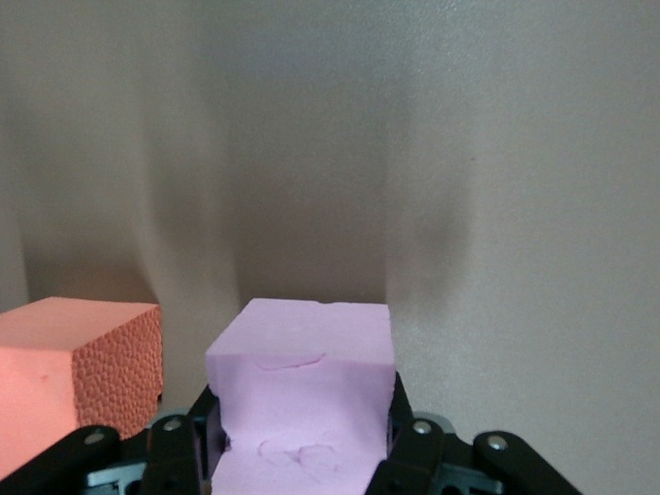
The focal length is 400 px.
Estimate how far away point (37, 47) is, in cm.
18.6
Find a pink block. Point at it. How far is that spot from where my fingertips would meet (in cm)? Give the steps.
Where the fingertips would meet: at (308, 403), depth ≈ 16.4 cm
Pink block: at (301, 371), depth ≈ 12.6 cm
Ahead = object depth - fingertip depth = 12.6 - 16.4 = -3.8 cm
Right of the fingertips ≈ 0.0 cm
Down from the fingertips ≈ -2.4 cm
Distance = √(ahead² + right² + down²) = √((-3.8)² + 0.0² + (-2.4)²) = 4.5 cm
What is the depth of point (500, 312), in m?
0.18
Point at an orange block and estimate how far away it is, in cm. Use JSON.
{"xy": [80, 361], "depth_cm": 15.0}
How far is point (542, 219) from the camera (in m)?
0.17
